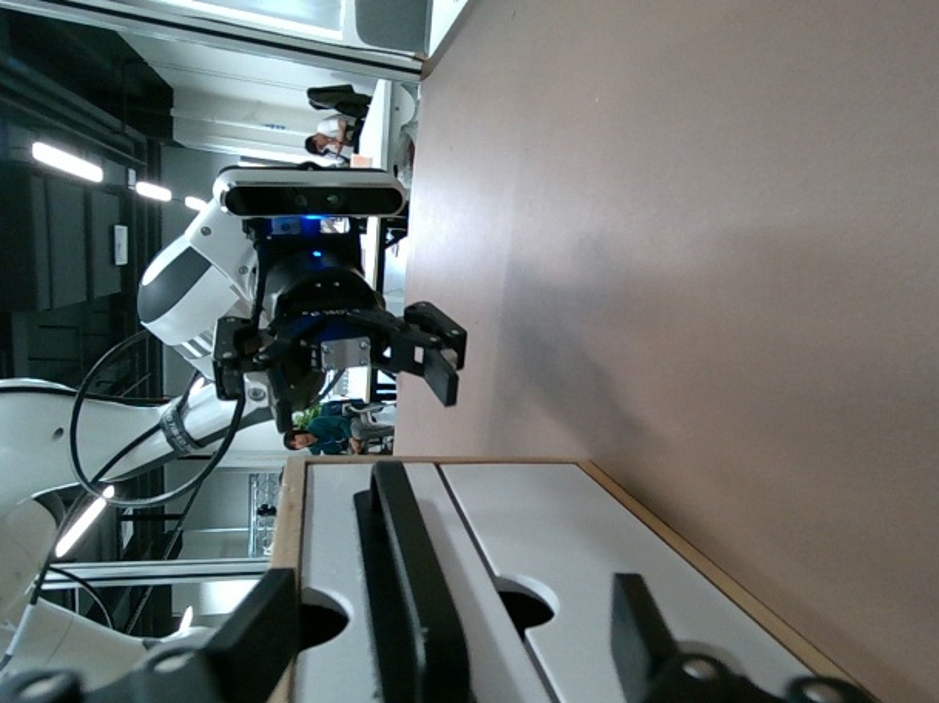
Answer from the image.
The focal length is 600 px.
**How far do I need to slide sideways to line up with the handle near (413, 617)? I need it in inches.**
In the left-right direction, the handle near (413, 617) is displaced from the claw by 0.5 inches to the left.

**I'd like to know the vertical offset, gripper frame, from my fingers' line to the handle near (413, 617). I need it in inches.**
Looking through the wrist camera, the vertical separation between the gripper's forward line and the handle near (413, 617) is 0.3 inches down.

